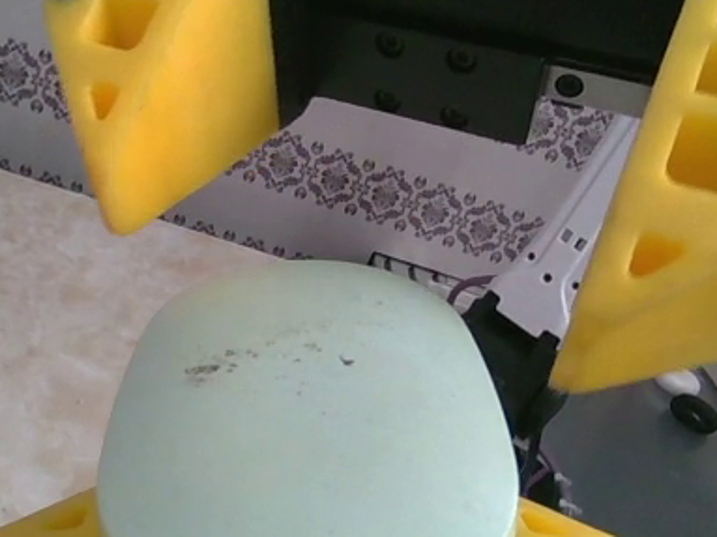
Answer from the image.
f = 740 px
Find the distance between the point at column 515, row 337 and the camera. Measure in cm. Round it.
It's roughly 50 centimeters from the lens.
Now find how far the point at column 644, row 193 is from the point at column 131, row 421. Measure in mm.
roughly 65 millimeters
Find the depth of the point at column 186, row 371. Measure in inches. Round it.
Maybe 3 inches.
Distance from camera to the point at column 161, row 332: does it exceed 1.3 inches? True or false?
true
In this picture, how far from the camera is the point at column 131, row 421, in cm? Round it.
It's roughly 7 centimeters from the lens.
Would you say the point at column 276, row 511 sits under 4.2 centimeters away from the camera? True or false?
false
